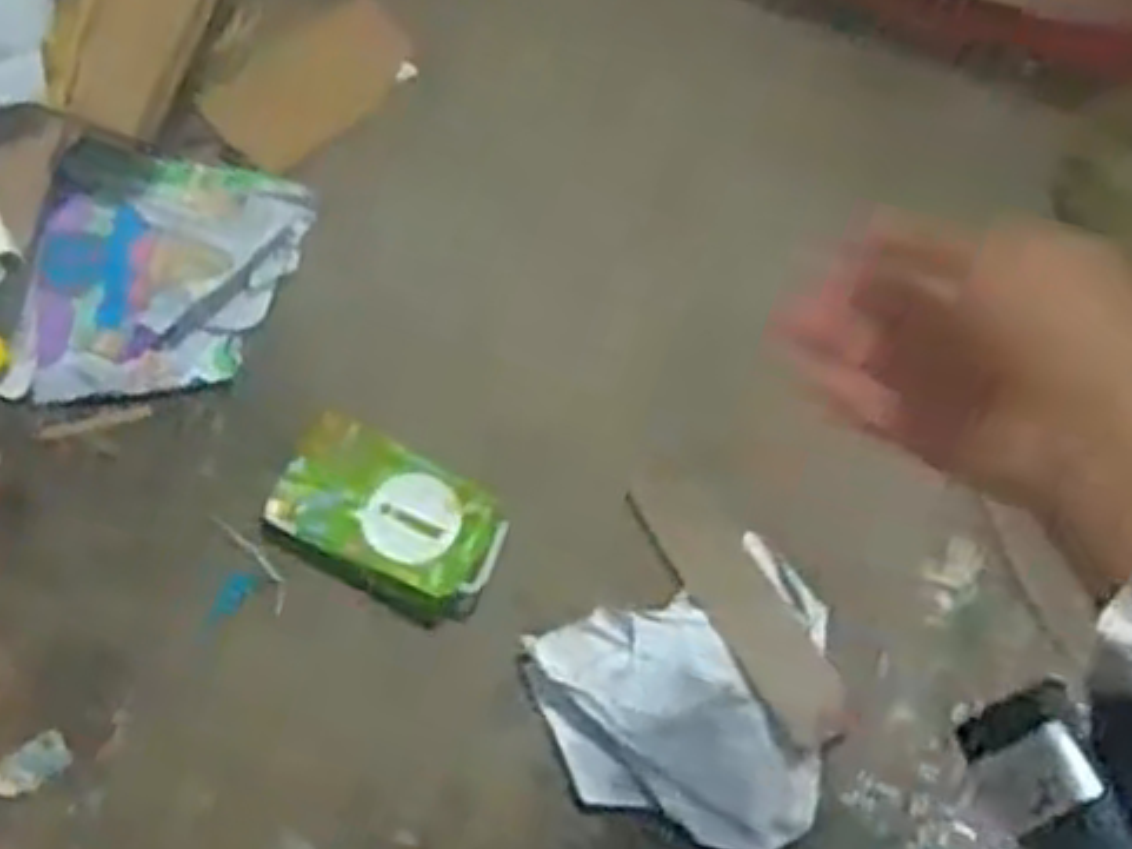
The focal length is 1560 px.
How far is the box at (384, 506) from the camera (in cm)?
80.9
